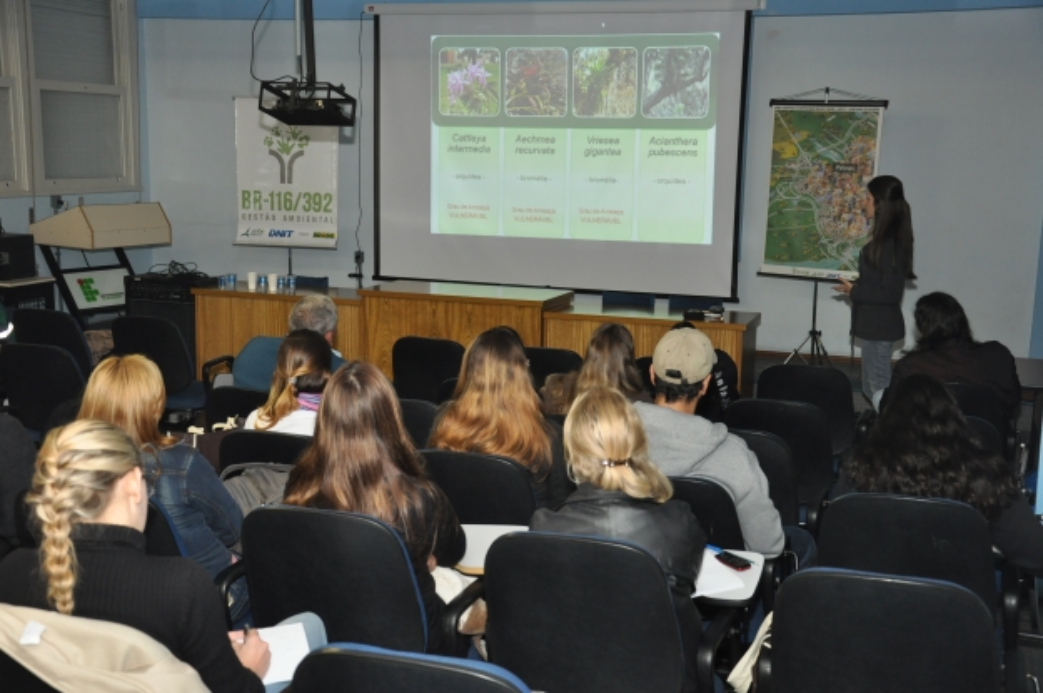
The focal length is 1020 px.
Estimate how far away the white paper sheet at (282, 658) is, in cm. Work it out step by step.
Edge pixels: (282, 624), (282, 682)
Actual span ≈ 12.2 cm
Span in the image = 682 - 624 = 58 px
Depth = focal length · actual span / span in the image = 1020 · 12.2 / 58 = 214.6 cm
